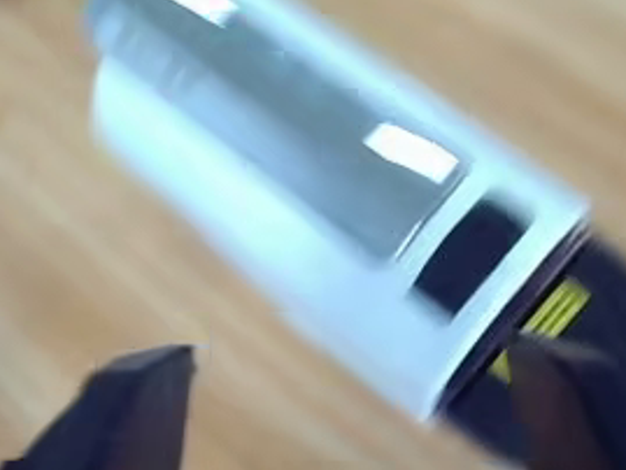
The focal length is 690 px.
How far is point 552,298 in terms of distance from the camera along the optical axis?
286 millimetres

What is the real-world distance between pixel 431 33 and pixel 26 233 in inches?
12.90

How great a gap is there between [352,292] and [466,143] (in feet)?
0.227

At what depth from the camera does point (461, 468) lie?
16.67 inches

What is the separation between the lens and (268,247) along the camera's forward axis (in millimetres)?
284

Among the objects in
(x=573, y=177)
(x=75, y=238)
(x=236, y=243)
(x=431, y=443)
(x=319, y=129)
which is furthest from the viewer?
(x=75, y=238)

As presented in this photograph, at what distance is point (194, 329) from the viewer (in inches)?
19.13

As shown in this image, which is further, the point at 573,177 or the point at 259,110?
the point at 573,177

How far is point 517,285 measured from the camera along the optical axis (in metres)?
0.242

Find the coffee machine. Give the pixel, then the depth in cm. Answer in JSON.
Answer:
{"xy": [324, 175], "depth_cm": 26.6}

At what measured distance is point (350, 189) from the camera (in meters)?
0.263

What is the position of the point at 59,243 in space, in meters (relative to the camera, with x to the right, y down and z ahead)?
(-0.186, 0.007, 0.526)

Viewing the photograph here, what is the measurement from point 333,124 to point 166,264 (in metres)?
0.267

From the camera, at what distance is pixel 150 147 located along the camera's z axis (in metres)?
0.304

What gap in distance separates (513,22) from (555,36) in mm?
31

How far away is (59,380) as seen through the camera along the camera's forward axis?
491 mm

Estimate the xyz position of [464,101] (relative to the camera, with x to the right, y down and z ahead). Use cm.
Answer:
(10.5, -9.1, 50.6)

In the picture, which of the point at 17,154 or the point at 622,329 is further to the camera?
the point at 17,154
